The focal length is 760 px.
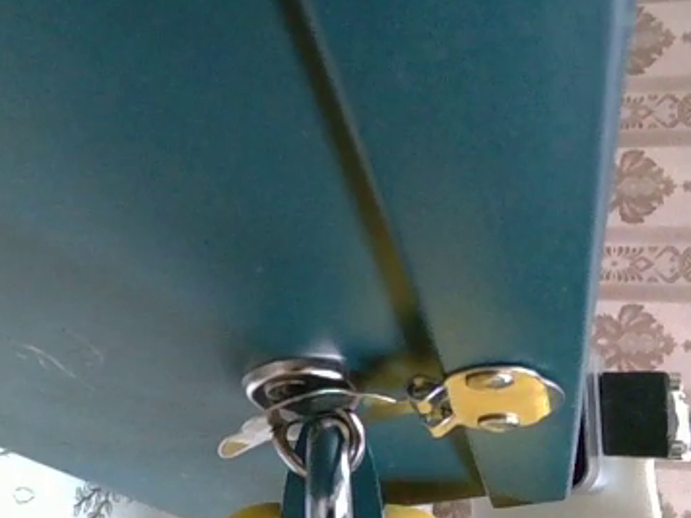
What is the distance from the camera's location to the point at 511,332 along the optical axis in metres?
0.07

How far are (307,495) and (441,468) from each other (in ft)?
0.15

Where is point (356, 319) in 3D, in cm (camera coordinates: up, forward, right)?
(-0.6, 7.3, 0.1)

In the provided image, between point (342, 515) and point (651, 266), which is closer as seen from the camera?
point (342, 515)

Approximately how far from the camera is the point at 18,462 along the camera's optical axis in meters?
0.14

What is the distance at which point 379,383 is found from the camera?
0.09 metres

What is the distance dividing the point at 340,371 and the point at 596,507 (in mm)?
142

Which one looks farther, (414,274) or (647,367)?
(647,367)

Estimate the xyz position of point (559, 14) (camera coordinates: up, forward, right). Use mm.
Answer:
(13, 42, 12)

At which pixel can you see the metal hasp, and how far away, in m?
(303, 388), 0.086 m

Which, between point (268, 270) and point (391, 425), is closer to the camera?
point (268, 270)

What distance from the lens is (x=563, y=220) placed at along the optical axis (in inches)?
2.28

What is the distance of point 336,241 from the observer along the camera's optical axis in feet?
0.20

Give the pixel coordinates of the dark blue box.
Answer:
(78,103)

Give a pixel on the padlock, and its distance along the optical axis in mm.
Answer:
(367, 509), 87 mm

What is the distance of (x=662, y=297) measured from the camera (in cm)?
66.3

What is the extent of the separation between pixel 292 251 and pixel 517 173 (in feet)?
0.06

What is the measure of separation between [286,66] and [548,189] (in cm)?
2.1

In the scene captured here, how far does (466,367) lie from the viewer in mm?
83

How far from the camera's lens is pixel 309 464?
0.277 feet
